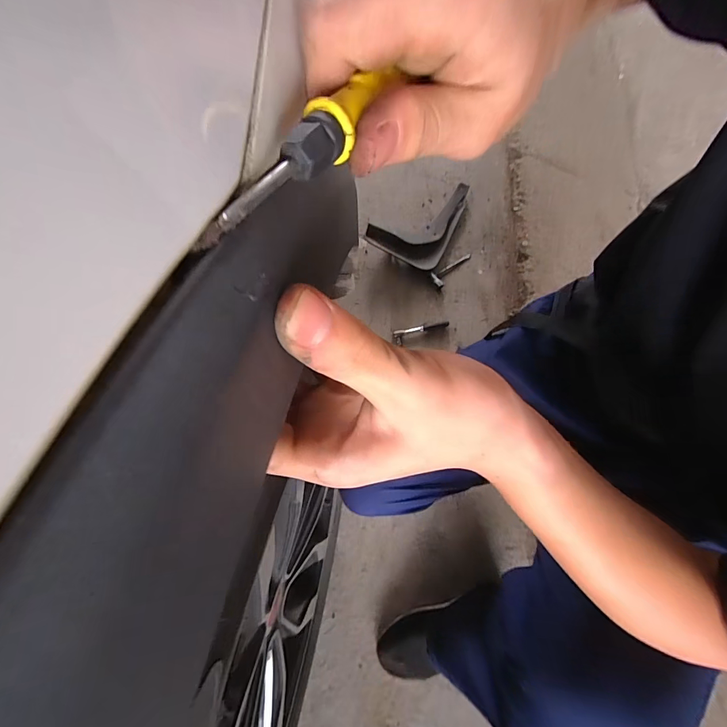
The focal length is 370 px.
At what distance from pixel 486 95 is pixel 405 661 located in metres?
0.82

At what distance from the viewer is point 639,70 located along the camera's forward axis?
4.440 feet

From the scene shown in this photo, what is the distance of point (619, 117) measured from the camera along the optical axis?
1455 mm

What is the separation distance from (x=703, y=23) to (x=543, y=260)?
785mm

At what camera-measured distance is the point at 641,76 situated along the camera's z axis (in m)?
1.37

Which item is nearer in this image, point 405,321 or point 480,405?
point 480,405

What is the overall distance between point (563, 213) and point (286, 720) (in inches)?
50.38

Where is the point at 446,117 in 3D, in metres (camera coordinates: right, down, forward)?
(0.029, -0.087, 0.132)

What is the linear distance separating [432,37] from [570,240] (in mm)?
1109

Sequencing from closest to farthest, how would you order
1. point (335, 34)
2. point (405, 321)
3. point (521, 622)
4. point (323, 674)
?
point (335, 34), point (521, 622), point (323, 674), point (405, 321)

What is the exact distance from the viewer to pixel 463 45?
0.388 ft

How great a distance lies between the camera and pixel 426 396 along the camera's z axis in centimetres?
14.3

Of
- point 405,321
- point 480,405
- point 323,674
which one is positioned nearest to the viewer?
point 480,405

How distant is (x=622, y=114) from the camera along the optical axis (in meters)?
1.45

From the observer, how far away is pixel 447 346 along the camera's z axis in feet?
3.05

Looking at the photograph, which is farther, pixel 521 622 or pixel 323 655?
pixel 323 655

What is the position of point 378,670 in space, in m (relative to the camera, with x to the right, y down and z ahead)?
(0.029, 0.581, 0.709)

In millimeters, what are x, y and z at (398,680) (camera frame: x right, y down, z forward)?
(66, 593, 699)

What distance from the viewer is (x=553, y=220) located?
1.05 metres

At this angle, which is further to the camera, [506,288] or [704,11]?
[506,288]

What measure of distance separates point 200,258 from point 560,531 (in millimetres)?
219

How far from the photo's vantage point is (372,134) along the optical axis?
11.0 centimetres

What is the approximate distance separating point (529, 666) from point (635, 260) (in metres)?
0.36
